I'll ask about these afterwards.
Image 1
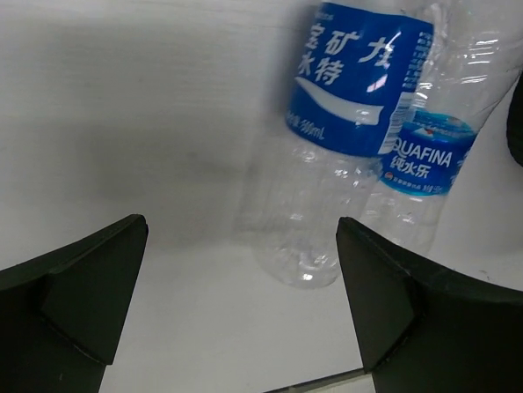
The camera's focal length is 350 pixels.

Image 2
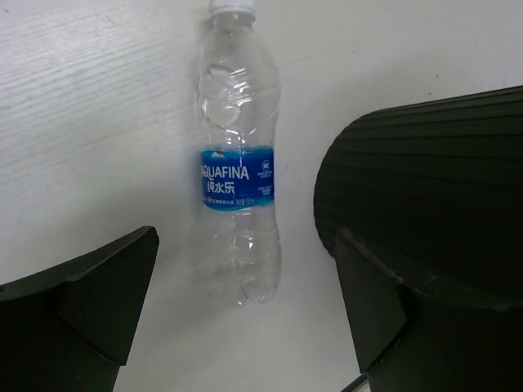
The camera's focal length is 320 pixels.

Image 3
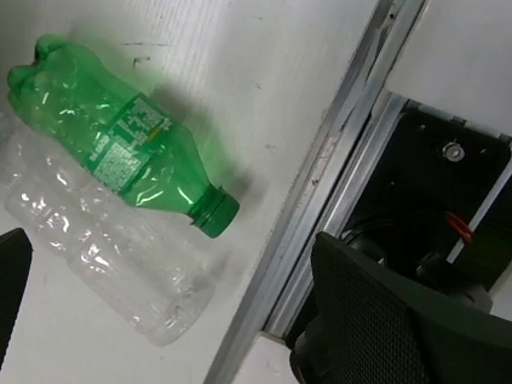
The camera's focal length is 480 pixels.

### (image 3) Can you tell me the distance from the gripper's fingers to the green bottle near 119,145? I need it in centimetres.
approx 13.4 cm

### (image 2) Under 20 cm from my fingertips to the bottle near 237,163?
yes

